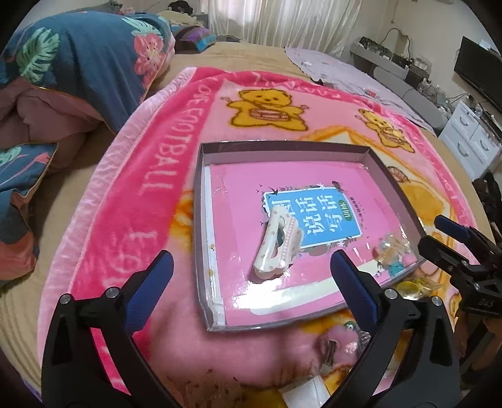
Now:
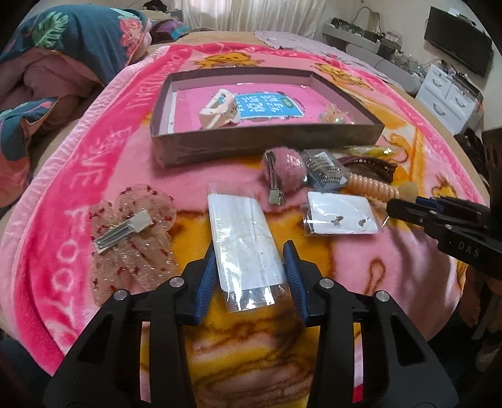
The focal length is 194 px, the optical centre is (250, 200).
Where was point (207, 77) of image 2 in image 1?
[250, 151]
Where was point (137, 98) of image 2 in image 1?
[157, 166]
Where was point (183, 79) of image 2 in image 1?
[219, 152]
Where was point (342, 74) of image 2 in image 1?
[386, 127]
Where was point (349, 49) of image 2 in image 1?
[377, 73]
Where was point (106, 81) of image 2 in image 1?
[116, 127]
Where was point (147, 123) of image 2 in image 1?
[178, 234]
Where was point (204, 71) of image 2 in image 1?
[247, 144]
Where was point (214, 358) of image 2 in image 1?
out of view
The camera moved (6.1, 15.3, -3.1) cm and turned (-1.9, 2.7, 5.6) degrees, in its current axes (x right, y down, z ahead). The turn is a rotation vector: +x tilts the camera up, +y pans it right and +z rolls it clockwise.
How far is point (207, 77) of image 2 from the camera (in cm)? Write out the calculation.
Same point in image 1: (250, 151)
Lens distortion: too large to triangulate
Estimated depth: about 30.6 cm
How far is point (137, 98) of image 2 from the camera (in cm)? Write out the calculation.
Same point in image 1: (157, 166)
Lens distortion: too large to triangulate
Estimated depth: about 29.1 cm
